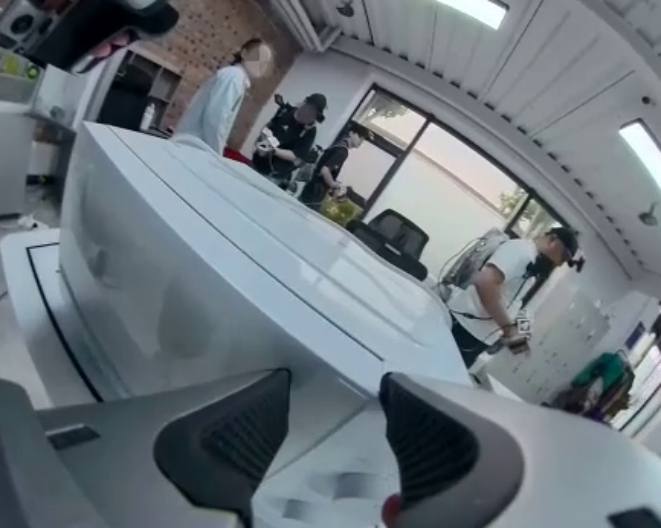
further back: the spot at pixel (400, 99) or the spot at pixel (423, 64): The spot at pixel (400, 99).
the spot at pixel (473, 147) depth estimate: 2.58 meters.
distance from the spot at pixel (473, 147) to the spot at pixel (510, 377): 3.06 meters.
